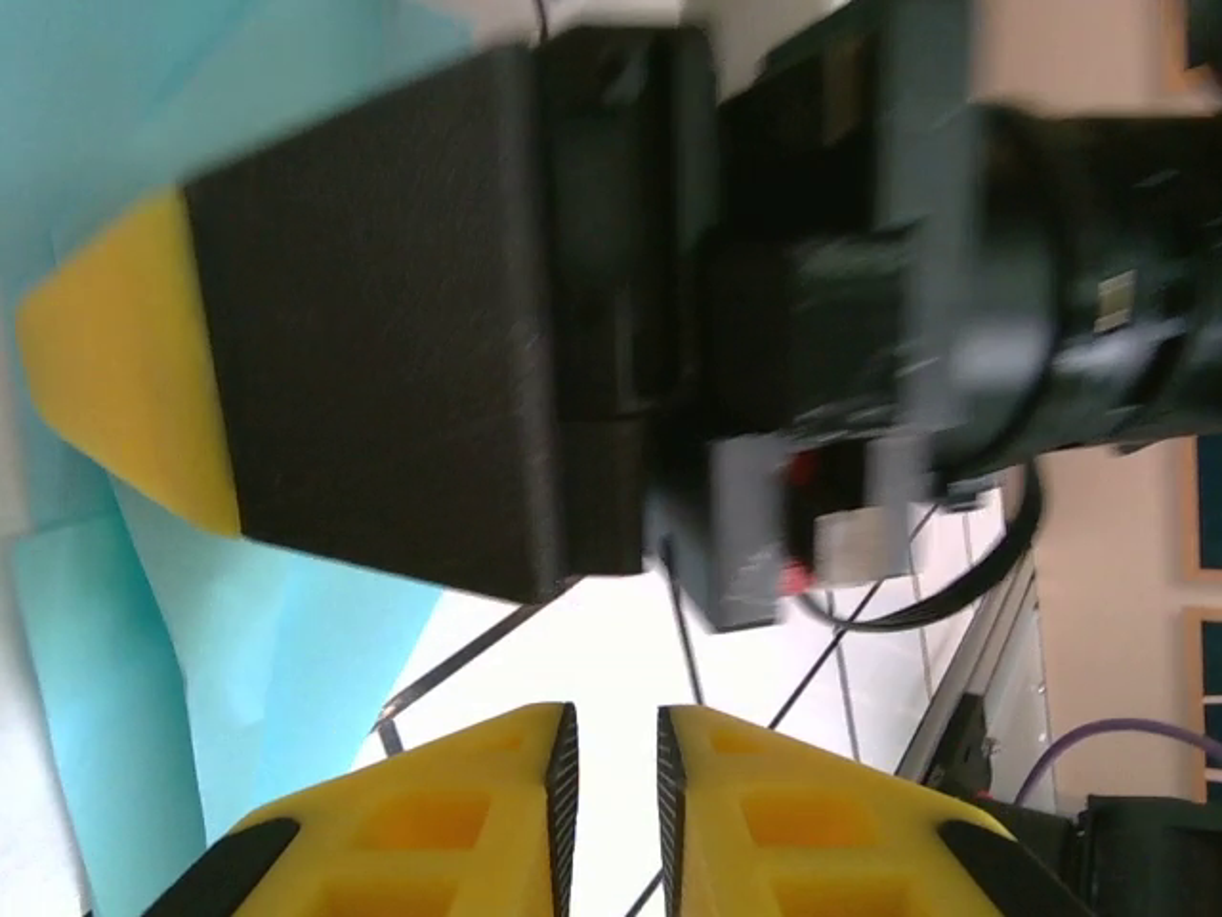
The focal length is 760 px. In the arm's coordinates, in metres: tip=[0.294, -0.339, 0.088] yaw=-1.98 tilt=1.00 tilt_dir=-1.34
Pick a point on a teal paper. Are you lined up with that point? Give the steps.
Teal paper: pixel (96, 629)
Where the gripper would land if lowered vertically: (306, 664)
Error right in the image ≈ -0.034 m
Error up in the image ≈ 0.010 m
Image right, in the arm's axes = (cos(yaw), sin(yaw)) = (cos(-1.98), sin(-1.98)) = (-0.398, -0.917)
Image up, in the arm's axes = (-sin(yaw), cos(yaw)) = (0.917, -0.398)
Move = error right × image right + error up × image up = -0.034 × (-0.398, -0.917) + 0.010 × (0.917, -0.398) = (0.023, 0.027) m
New position = tip + move = (0.294, -0.339) + (0.023, 0.027) = (0.317, -0.312) m
Length of the move = √(0.023² + 0.027²) = 0.035 m
Lined up (within 0.02 m)? 0.035 ≥ 0.02, so no
